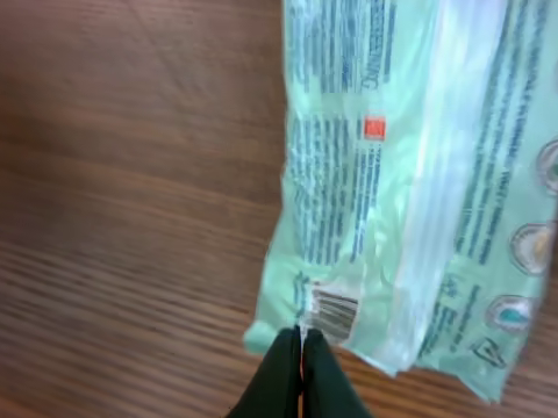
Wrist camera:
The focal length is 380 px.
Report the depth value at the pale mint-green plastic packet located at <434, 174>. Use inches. 3.7in
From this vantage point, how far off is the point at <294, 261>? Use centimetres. 11.6cm
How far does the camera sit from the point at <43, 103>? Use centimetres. 15.8cm
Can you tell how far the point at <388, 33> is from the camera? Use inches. 3.5in
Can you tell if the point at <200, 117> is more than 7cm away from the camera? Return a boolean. True
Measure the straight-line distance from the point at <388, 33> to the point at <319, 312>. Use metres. 0.080m
